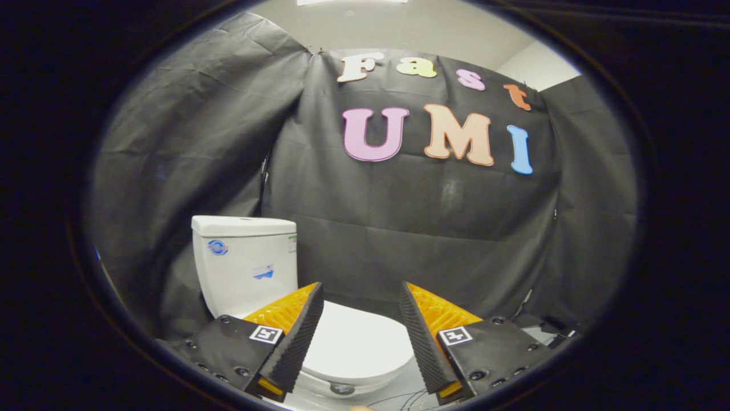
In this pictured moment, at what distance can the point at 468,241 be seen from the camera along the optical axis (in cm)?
71.9

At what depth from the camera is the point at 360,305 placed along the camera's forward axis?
0.755 metres

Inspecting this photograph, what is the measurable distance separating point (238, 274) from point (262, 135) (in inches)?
25.96

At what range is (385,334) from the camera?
0.369m

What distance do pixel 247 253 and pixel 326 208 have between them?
42.9cm

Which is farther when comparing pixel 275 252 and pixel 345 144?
pixel 345 144

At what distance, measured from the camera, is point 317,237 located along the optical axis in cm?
78.6

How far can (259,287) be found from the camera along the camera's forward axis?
1.419 feet

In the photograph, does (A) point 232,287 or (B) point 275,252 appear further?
(B) point 275,252

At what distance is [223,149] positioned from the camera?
51.0 centimetres

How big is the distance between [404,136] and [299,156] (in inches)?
19.09

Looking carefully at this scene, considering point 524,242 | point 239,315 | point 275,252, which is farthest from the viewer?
point 524,242

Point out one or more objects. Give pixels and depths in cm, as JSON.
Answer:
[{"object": "black cloth wall", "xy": [400, 229], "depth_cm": 75.5}, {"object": "white ceramic cistern", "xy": [244, 263], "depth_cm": 40.1}]

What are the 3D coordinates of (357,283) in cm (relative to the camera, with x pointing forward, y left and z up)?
(76.2, 4.6, -35.1)

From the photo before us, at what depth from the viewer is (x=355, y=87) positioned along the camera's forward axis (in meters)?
0.749

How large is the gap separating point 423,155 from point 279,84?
83.3 centimetres

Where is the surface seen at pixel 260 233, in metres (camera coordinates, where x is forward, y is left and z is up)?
(0.460, 0.303, -0.064)

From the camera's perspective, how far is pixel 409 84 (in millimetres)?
698
